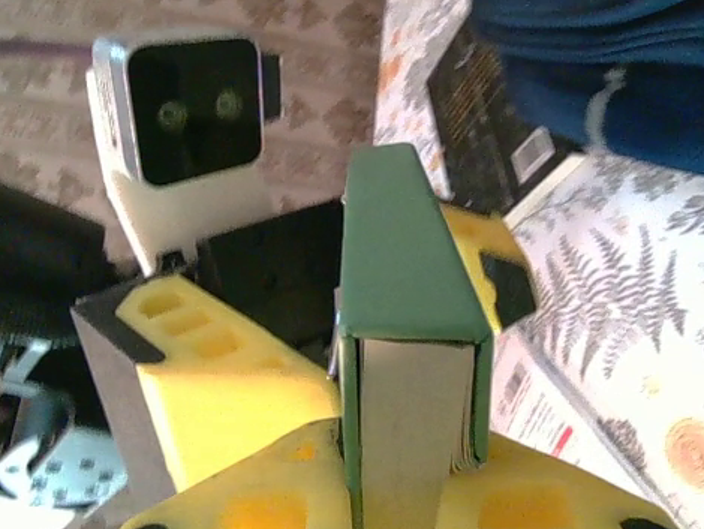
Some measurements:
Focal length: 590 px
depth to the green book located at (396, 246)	0.087 metres
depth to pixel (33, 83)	0.694 metres
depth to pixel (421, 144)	0.638 metres
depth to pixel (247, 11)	0.776 metres
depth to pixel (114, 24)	0.721 metres
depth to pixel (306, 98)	0.809 metres
